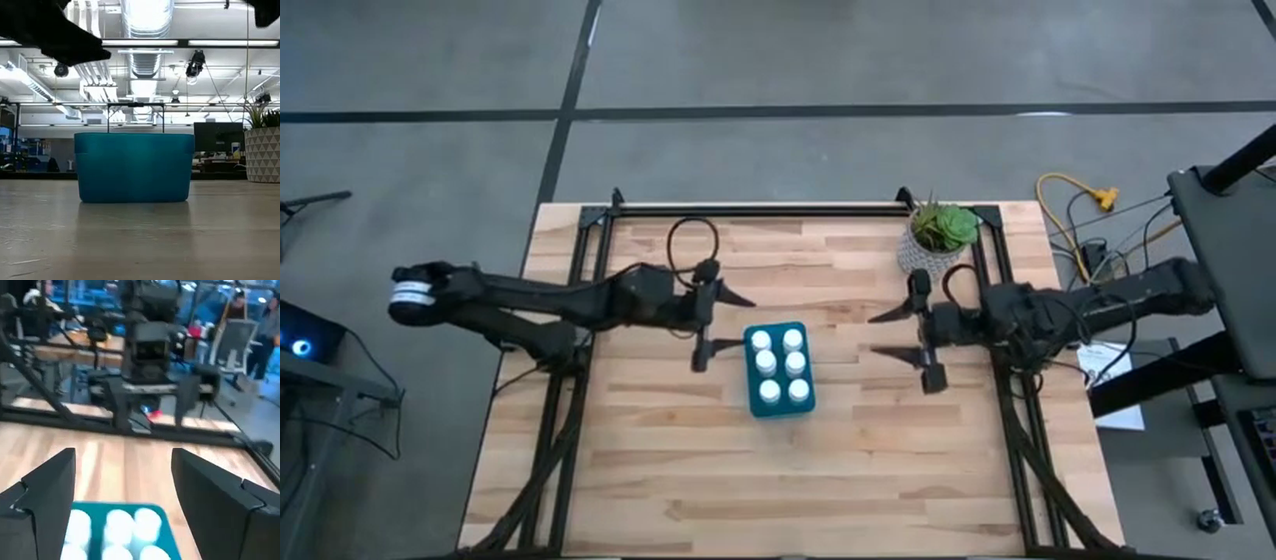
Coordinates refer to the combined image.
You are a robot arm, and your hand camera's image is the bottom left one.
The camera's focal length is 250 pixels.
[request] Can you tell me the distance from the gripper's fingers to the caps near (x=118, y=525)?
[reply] 267 mm.
